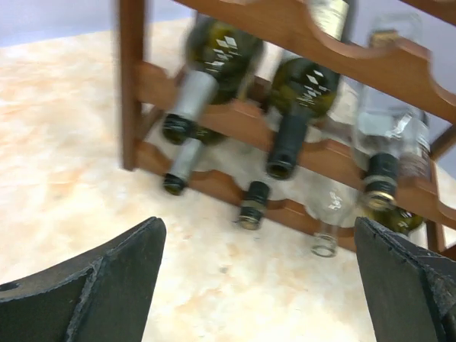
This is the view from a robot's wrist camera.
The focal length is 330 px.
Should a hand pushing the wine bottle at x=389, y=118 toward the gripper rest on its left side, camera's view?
no

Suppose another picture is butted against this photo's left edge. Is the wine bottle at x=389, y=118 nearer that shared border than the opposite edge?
no

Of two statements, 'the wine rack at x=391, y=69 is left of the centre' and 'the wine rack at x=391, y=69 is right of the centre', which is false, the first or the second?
the first

